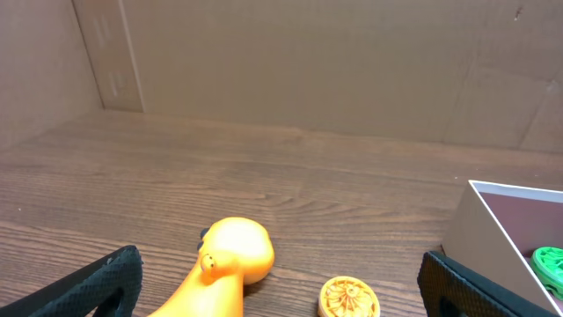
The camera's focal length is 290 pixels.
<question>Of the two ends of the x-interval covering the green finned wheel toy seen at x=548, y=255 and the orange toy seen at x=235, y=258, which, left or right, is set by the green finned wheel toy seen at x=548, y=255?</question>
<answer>right</answer>
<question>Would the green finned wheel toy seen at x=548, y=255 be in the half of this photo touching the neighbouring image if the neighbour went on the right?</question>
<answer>yes</answer>
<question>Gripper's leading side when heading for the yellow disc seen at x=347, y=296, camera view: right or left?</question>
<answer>right</answer>
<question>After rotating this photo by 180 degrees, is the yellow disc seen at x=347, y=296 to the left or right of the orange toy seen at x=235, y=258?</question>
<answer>left</answer>
